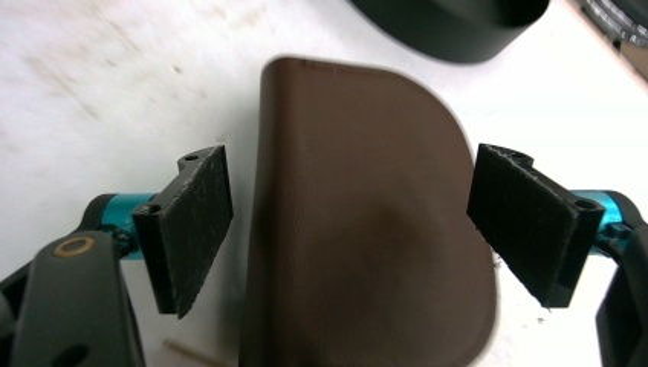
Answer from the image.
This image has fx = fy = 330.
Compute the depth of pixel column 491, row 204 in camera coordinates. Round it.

0.10 m, roughly.

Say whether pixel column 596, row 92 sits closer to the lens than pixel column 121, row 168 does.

Nope.

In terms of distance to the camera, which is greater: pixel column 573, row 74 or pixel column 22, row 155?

Pixel column 573, row 74 is the farther one.

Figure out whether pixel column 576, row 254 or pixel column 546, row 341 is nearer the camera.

It looks like pixel column 576, row 254 is nearer.

